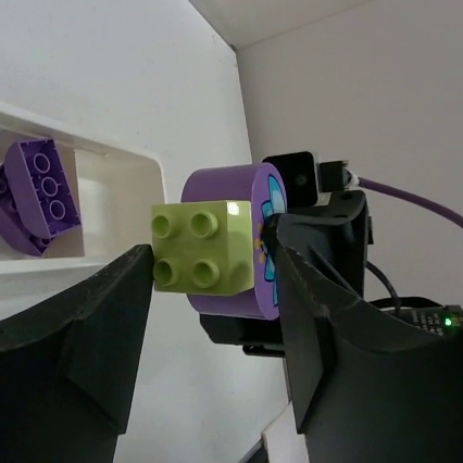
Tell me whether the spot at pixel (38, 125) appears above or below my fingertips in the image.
The spot at pixel (38, 125) appears above the fingertips in the image.
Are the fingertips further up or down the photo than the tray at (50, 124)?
In the photo, the fingertips appear further down.
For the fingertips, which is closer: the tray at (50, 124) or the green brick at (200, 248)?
The closer one is the green brick.
